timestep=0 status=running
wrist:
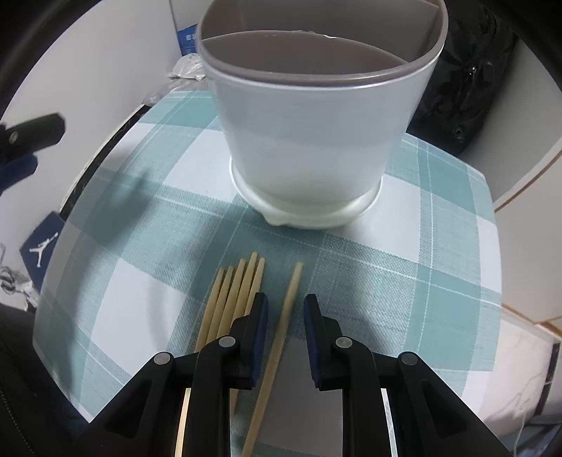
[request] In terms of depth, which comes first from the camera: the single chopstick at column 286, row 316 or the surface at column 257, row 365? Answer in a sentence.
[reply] I'd say the surface at column 257, row 365.
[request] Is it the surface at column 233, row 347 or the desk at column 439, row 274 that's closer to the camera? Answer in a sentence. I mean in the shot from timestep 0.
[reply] That's the surface at column 233, row 347.
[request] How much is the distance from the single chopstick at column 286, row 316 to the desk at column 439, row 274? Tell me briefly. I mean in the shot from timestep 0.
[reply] About 4.7 in.
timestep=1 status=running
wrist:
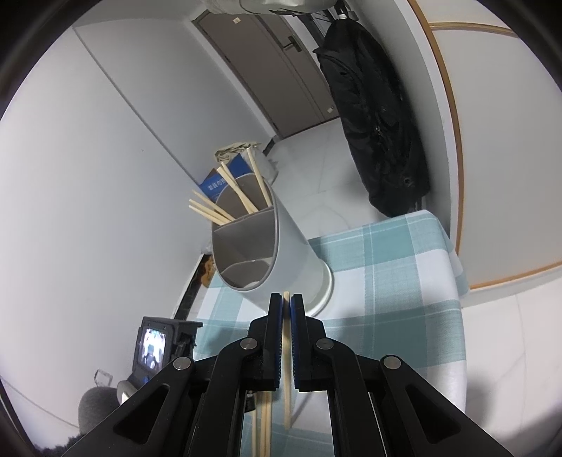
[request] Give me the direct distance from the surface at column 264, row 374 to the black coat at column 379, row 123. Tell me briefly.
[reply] Roughly 15.8 in.
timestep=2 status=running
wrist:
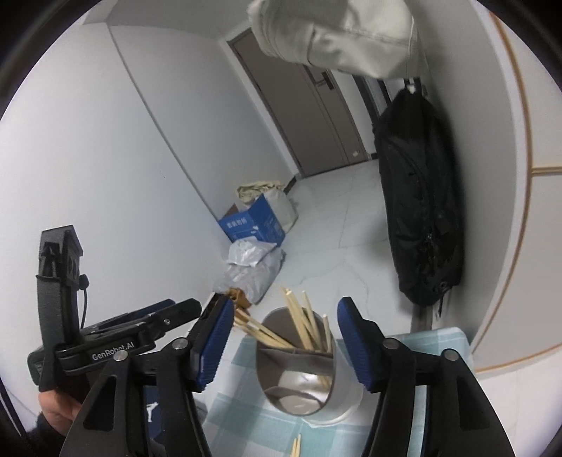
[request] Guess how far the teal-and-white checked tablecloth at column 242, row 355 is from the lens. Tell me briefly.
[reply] Estimated at 16.8 in.
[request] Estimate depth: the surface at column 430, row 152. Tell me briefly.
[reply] Depth: 10.1 in.
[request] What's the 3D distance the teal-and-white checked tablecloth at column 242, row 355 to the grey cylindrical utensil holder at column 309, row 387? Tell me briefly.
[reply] Approximately 7.5 in.
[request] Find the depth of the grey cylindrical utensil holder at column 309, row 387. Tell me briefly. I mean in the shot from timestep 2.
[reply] Close to 11.5 in.
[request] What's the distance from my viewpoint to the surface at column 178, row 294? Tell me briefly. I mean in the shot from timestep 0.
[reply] 5.0 in.
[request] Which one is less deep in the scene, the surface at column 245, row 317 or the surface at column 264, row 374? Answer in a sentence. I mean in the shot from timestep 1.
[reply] I'd say the surface at column 264, row 374.
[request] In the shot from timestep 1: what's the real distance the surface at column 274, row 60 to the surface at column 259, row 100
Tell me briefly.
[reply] Roughly 21.3 in in a straight line.
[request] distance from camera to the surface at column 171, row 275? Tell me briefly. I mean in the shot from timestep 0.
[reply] Maybe 5.2 in.
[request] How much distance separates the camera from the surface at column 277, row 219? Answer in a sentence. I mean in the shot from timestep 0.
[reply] It's 5.1 in away.
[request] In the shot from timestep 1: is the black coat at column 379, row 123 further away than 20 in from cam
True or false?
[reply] false
